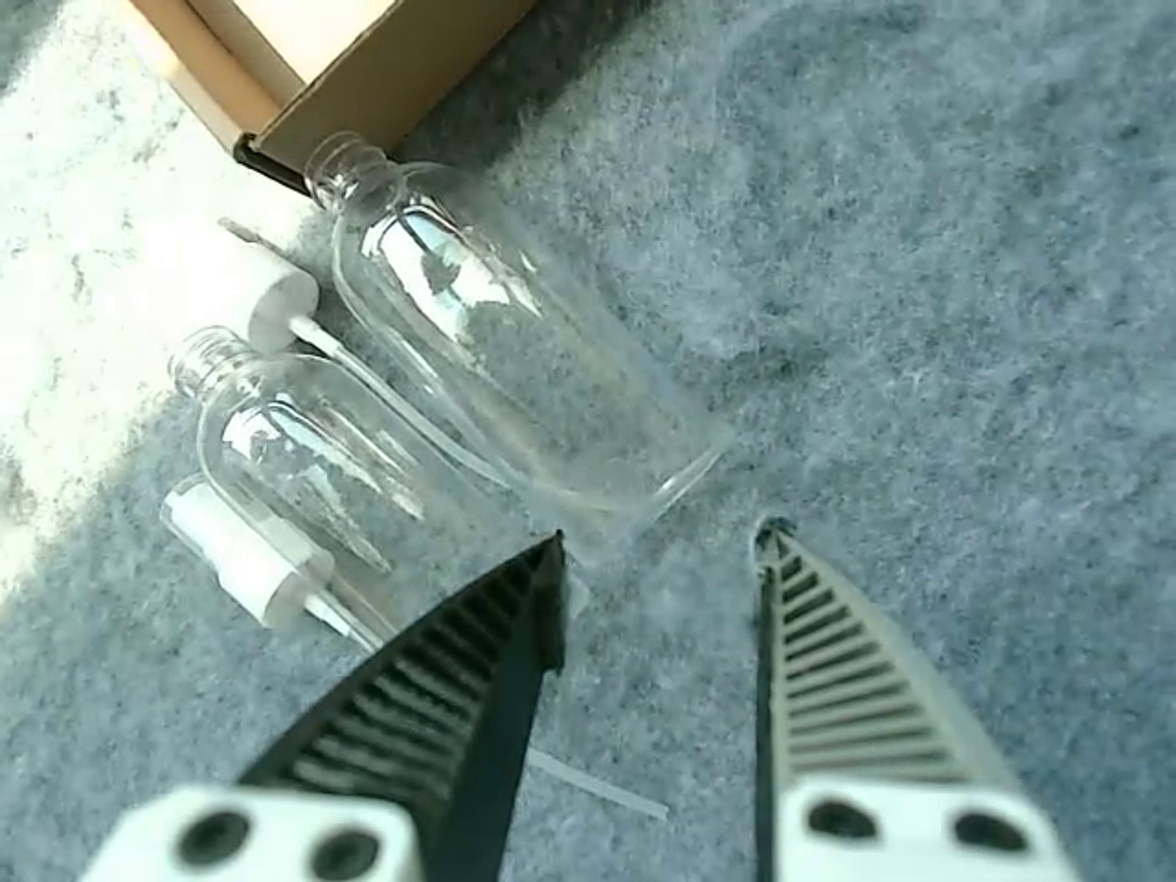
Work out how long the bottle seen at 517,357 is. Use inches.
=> Approximately 4.4 in.
